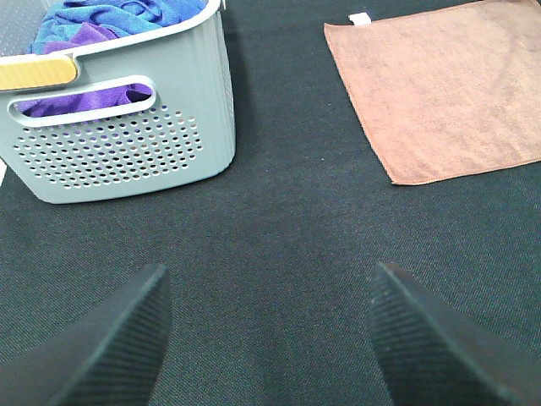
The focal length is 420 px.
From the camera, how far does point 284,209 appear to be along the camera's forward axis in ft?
1.461

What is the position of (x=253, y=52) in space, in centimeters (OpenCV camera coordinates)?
(-2.4, -20.1, 63.4)

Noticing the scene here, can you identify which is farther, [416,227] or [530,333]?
[416,227]

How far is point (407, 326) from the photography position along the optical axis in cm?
9.6

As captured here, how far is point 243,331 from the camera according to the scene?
365 millimetres

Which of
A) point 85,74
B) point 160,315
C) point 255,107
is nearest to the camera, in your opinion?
point 160,315

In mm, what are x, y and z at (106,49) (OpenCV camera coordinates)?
(-119, -99, 310)

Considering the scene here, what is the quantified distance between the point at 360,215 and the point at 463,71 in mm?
284

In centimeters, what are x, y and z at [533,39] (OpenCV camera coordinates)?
(38.0, -20.8, 60.3)

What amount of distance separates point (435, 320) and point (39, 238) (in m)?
0.451

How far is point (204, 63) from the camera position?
36.0cm

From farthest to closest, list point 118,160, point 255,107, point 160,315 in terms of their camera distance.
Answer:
point 255,107 → point 118,160 → point 160,315

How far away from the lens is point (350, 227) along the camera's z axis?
425 millimetres

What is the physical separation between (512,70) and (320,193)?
332 millimetres

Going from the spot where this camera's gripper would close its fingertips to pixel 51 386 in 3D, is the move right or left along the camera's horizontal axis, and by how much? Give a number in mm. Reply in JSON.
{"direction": "left", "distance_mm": 32}

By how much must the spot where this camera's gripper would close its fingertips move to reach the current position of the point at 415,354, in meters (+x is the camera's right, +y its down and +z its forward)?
(0.032, 0.005, -0.029)

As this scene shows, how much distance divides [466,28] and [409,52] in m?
0.106

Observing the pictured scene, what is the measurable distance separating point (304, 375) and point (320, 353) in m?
0.021

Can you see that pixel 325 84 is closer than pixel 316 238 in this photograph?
No

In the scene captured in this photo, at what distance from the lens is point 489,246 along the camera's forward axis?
40.2 centimetres

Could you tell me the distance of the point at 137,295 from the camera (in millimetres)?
96

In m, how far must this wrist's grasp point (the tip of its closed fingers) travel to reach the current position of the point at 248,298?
0.274

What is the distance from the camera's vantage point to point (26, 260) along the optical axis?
42.7 cm

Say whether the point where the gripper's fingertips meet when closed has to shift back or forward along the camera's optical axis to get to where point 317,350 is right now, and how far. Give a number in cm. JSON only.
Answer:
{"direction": "forward", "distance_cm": 23.0}

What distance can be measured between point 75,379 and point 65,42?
48.3 centimetres

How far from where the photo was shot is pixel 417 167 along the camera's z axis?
1.542ft

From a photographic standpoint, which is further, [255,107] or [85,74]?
[255,107]
